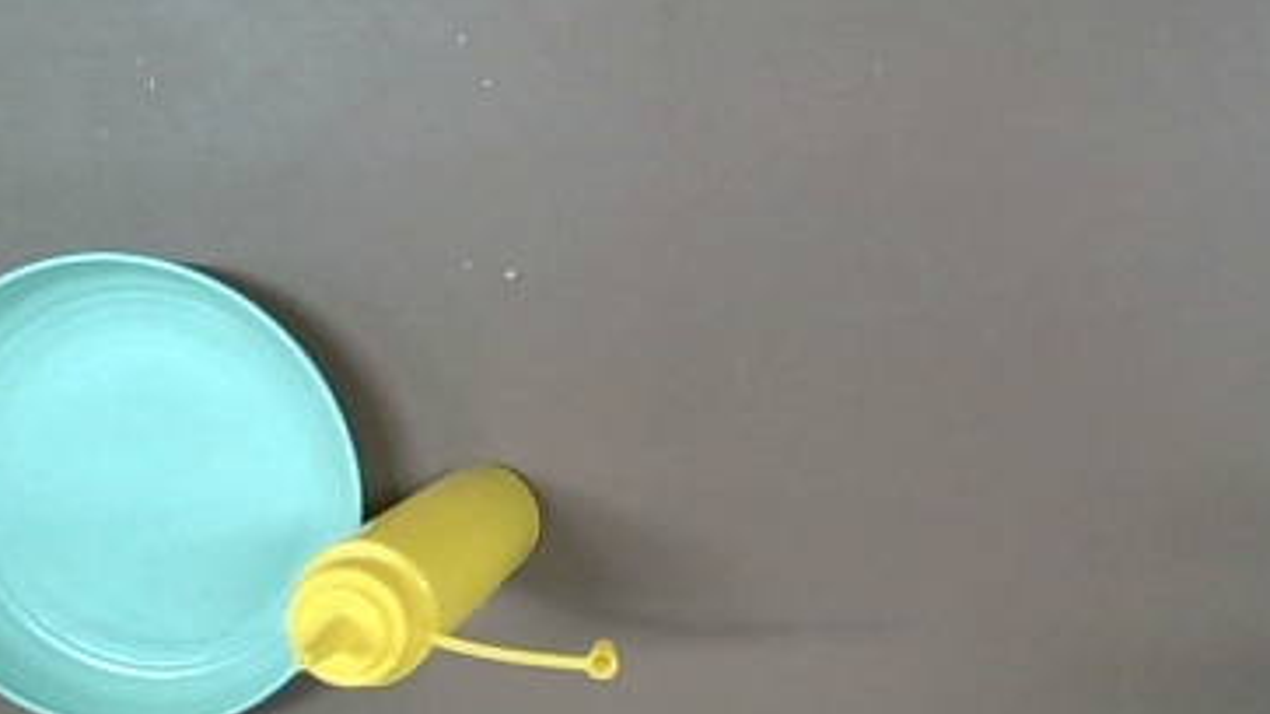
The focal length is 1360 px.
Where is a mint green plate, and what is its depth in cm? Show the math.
Position in the image: (120, 460)
Edge pixels: (19, 700), (206, 278)
Apparent span = sqrt((206 - 19)^2 + (700 - 278)^2) = 462 px
True span ≈ 19.6 cm
Distance from the camera = focal length * true span / apparent span = 1360 * 19.6 / 462 = 57.7 cm
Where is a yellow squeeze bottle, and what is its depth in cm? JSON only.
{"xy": [383, 600], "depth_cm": 41.0}
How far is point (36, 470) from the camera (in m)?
0.558
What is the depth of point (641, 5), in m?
0.533
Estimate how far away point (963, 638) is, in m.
0.557
